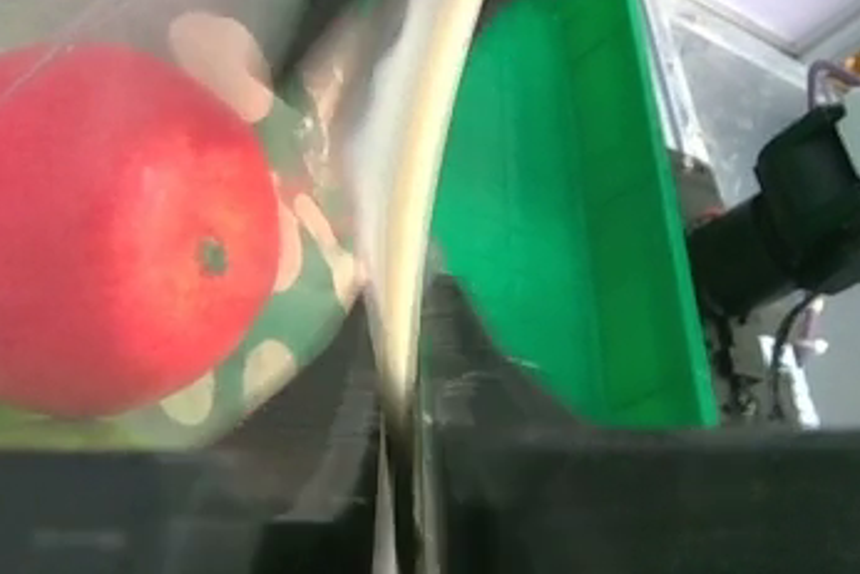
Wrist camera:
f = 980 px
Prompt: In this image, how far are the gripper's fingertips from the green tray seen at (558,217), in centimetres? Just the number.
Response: 42.6

